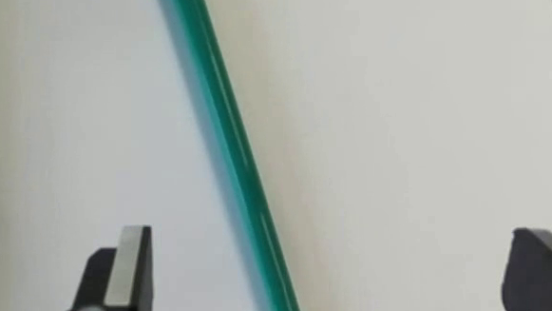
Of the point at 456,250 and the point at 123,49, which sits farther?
the point at 456,250

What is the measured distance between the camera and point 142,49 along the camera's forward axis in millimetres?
204

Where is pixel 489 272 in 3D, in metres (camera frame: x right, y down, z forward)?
(0.072, 0.040, 0.231)

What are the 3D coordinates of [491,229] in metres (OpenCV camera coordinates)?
(0.071, 0.025, 0.228)

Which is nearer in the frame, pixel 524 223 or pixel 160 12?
pixel 160 12

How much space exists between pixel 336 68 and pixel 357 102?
1.3 cm

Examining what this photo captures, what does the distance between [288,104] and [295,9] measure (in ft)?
0.098

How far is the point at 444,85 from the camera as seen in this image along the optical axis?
216 mm

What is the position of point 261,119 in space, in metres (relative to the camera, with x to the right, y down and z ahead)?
(-0.005, -0.012, 0.213)

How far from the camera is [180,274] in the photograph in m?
0.220

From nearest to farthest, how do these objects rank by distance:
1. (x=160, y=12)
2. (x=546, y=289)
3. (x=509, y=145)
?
(x=546, y=289), (x=160, y=12), (x=509, y=145)

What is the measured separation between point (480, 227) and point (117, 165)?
0.123 metres

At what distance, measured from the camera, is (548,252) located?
14.8 centimetres

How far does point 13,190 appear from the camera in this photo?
209mm

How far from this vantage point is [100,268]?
13.3 cm

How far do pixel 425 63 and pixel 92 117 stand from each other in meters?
0.108

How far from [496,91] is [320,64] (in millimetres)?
57

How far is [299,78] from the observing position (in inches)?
8.31

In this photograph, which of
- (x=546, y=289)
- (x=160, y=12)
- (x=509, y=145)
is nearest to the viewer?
(x=546, y=289)

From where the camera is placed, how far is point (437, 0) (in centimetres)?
21.1

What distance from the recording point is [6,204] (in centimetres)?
20.9

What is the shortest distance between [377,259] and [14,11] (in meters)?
0.144
